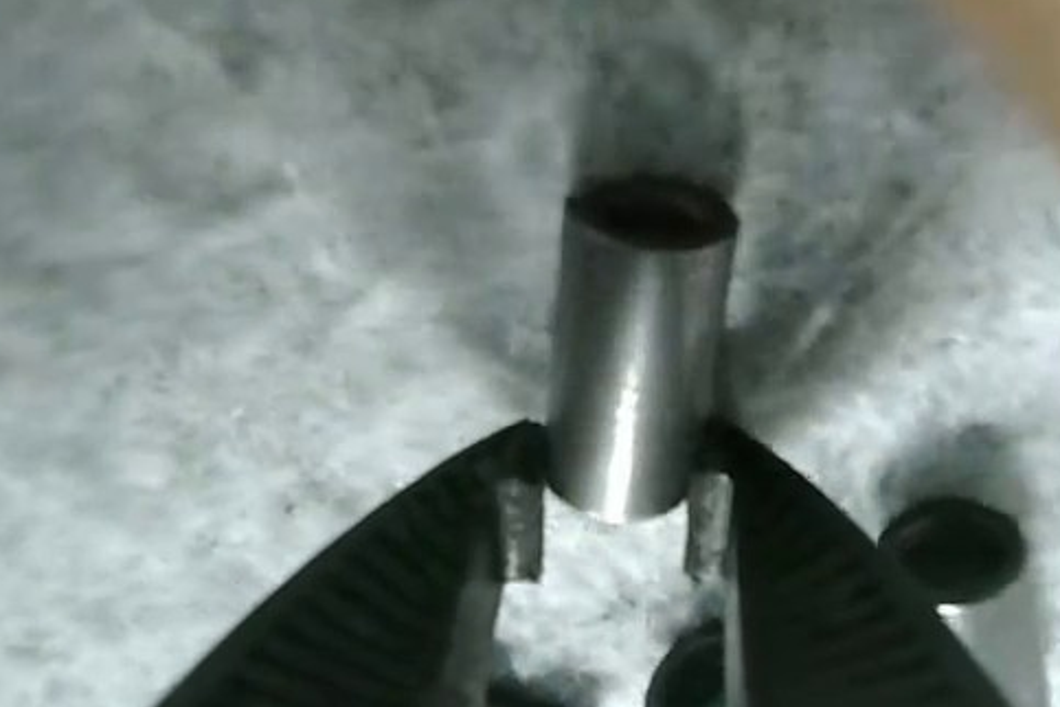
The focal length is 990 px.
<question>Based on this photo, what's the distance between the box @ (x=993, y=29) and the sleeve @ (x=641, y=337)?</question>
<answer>About 5.4cm</answer>
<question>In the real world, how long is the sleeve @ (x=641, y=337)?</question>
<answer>About 3.8cm</answer>
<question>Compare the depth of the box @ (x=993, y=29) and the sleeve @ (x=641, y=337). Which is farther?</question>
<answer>The sleeve</answer>
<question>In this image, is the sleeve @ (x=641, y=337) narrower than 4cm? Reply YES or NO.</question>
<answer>YES</answer>
